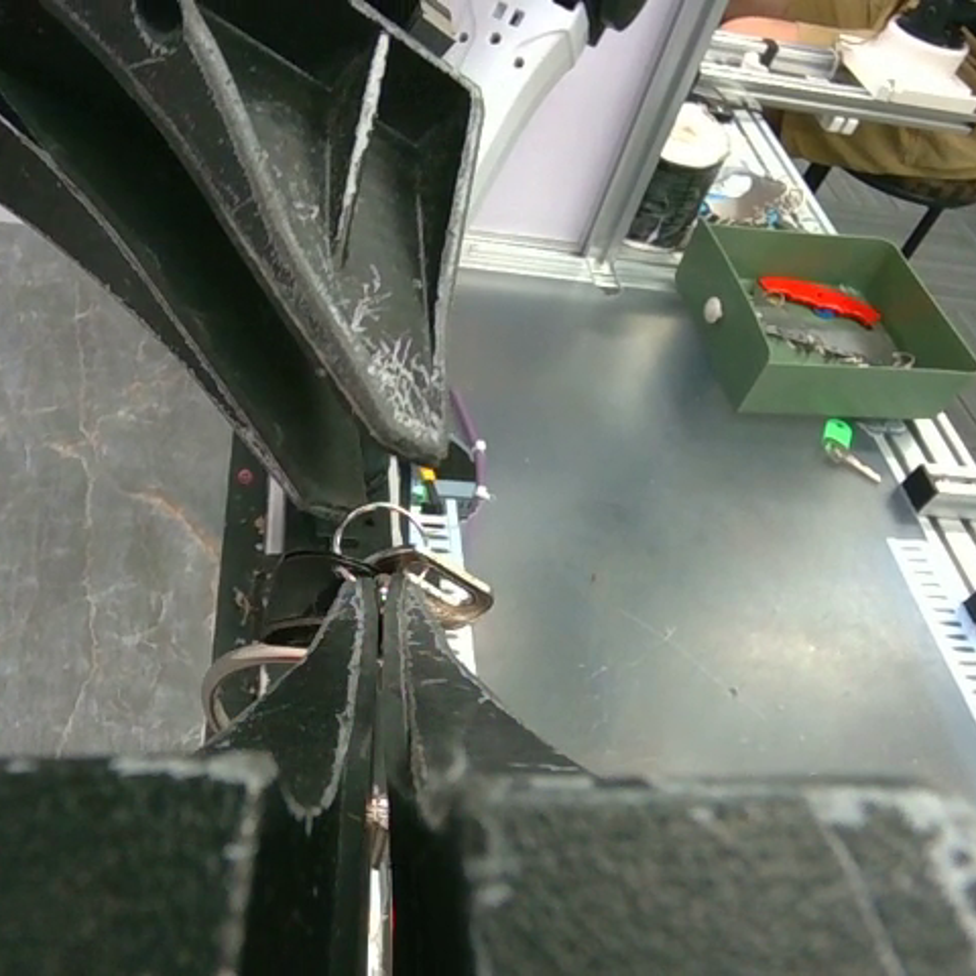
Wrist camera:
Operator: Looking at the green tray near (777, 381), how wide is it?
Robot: 0.228 meters
